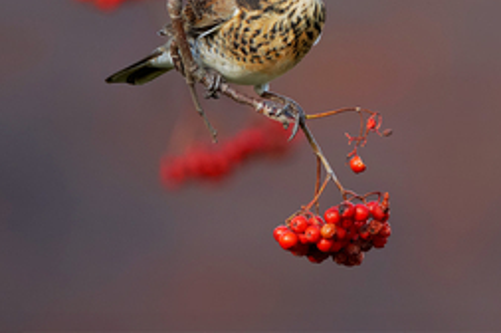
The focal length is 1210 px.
**I'm trying to figure out if the perched bird located at (x=254, y=16) or the cluster of red berries located at (x=224, y=155) is closer to the camera. Which?
(1) the cluster of red berries (2) the perched bird**
(2)

**Along the viewing direction, how far away is the surface at (x=272, y=32)?
(1) 1813 mm (2) 3564 mm (3) 922 mm**
(3)

**Estimate depth: the surface at (x=264, y=18).
(1) 927 mm (2) 643 mm**
(1)

**Let me know the depth of the surface at (x=258, y=24).
(1) 1990 mm (2) 928 mm**
(2)

**Is the surface at (x=268, y=60) in excess of 1900 mm from the lens?
(1) Yes (2) No**
(2)

